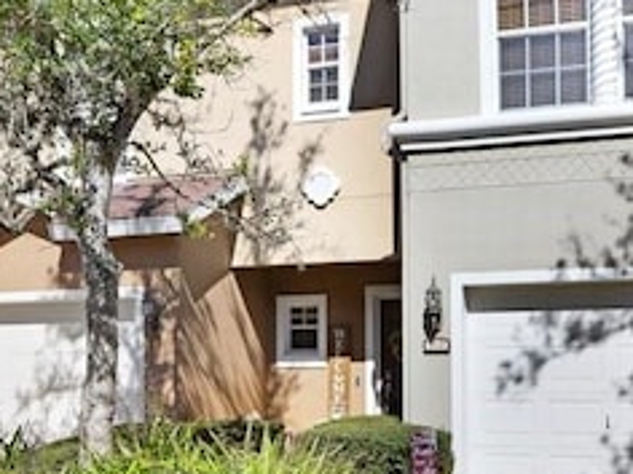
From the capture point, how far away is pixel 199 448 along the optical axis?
7.38 metres

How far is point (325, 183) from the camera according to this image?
41.2 ft

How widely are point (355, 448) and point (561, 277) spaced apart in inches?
132

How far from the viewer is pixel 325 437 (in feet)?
28.6

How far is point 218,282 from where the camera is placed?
40.9 ft

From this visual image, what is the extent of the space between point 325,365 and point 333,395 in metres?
0.47

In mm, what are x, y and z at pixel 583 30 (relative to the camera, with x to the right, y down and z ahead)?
(3005, -2282, 10738)

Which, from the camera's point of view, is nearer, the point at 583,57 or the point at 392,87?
the point at 583,57

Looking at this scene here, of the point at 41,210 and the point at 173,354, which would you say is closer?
the point at 41,210

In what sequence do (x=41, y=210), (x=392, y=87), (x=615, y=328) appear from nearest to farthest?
(x=41, y=210) → (x=615, y=328) → (x=392, y=87)

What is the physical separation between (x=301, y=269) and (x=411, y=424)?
3592 millimetres

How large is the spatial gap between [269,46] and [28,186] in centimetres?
634

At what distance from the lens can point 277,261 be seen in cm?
1256

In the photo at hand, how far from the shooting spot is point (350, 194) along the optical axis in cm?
1249

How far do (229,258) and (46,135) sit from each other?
18.2 ft

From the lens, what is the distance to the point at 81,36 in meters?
6.47

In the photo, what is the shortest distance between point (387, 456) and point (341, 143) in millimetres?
5280

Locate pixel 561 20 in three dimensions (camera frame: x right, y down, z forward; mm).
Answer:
(2785, -2423, 10838)

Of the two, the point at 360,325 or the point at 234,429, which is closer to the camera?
the point at 234,429

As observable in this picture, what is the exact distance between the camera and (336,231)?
12444mm

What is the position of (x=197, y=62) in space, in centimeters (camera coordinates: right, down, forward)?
(-93, -131, 719)

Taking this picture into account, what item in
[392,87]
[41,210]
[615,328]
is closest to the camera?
[41,210]

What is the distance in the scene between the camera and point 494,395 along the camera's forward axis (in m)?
10.6
